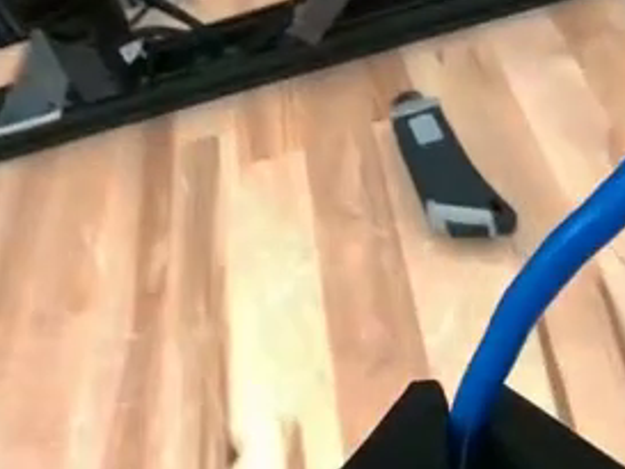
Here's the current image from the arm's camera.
In this photo, of pixel x=262, y=442 and pixel x=83, y=248, the more distant one is pixel x=83, y=248.
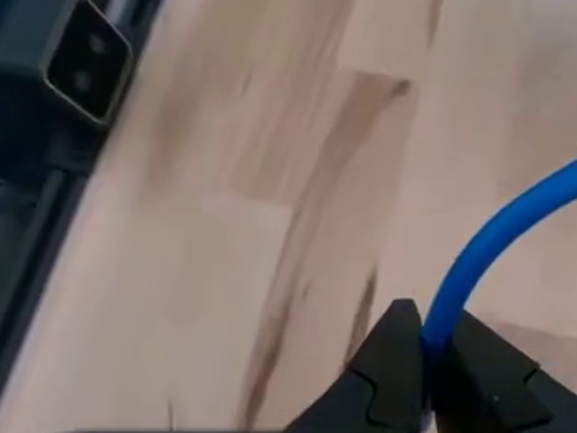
In this photo, of pixel x=229, y=172 and pixel x=528, y=333, the more distant one is pixel x=229, y=172.
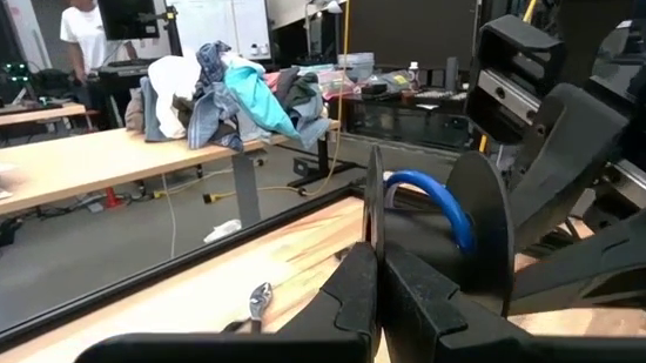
In this photo, of pixel x=165, y=271 and pixel x=226, y=53, the more distant one is pixel x=226, y=53.
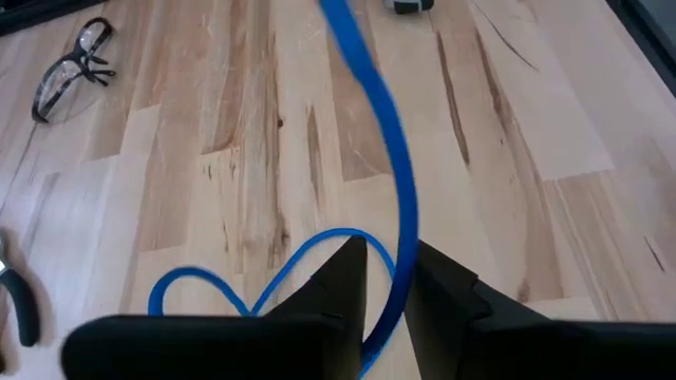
In this photo, of pixel x=81, y=150 and pixel x=378, y=208, the more distant one is pixel x=81, y=150.
